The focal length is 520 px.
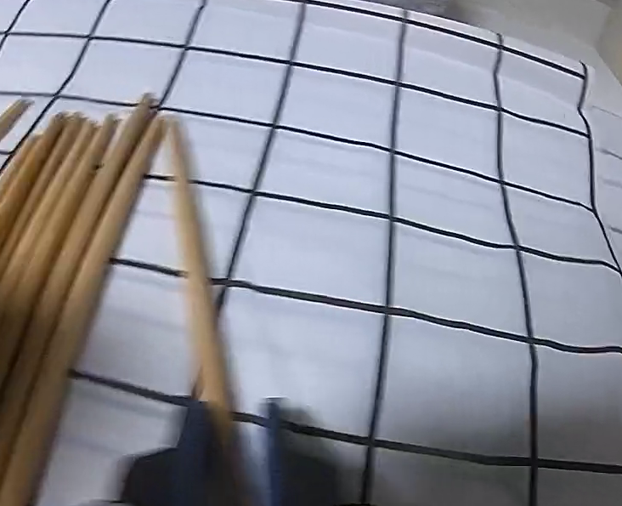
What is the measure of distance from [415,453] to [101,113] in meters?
0.168

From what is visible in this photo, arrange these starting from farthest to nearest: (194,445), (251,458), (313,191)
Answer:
(313,191), (251,458), (194,445)

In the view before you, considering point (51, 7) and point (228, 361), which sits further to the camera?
point (51, 7)

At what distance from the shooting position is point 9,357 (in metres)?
0.120

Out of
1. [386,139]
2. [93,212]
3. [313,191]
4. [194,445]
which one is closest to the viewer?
[194,445]

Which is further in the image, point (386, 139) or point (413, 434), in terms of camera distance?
point (386, 139)

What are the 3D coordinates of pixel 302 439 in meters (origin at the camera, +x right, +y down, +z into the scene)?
(-0.001, 0.046, 0.124)

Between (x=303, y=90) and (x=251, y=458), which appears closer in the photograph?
(x=251, y=458)

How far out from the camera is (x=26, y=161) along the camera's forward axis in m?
0.168

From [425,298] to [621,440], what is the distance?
7.7cm

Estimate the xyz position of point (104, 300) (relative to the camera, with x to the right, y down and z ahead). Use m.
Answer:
(-0.058, 0.013, 0.139)

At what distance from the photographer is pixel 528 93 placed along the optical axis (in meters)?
0.224

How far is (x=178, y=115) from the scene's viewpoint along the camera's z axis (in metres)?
0.197

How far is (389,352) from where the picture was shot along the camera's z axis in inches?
5.61

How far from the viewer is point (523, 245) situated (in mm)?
178

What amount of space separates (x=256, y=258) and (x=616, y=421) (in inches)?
4.85

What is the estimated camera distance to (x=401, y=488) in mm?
119

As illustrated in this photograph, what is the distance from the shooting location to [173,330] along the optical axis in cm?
13.8

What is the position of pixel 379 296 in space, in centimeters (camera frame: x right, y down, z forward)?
(2.0, 1.3, 15.4)

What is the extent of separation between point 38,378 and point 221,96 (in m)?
0.134

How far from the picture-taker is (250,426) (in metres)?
0.124

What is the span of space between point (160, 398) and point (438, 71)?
0.183 meters

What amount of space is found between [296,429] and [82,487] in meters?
0.055
